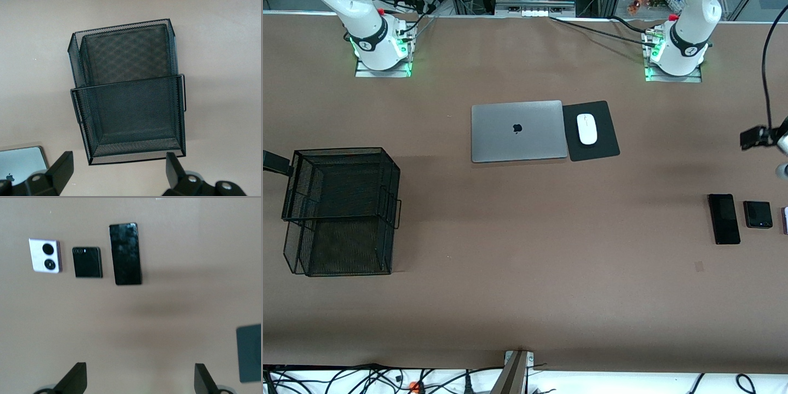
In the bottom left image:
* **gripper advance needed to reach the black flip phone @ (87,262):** 33.2 cm
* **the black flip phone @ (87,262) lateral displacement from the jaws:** 16.4 cm to the left
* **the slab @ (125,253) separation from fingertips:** 36.0 cm
